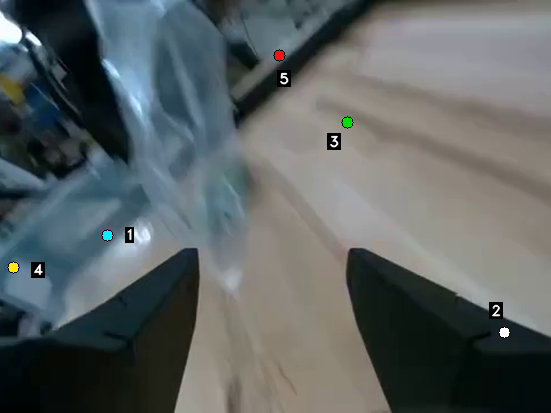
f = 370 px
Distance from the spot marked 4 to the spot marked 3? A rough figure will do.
approximately 48 centimetres

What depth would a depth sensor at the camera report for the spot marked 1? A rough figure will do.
approximately 64 centimetres

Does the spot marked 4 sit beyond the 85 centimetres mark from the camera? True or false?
false

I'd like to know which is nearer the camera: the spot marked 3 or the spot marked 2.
the spot marked 2

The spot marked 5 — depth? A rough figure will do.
approximately 71 centimetres

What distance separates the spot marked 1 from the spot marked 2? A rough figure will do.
approximately 67 centimetres

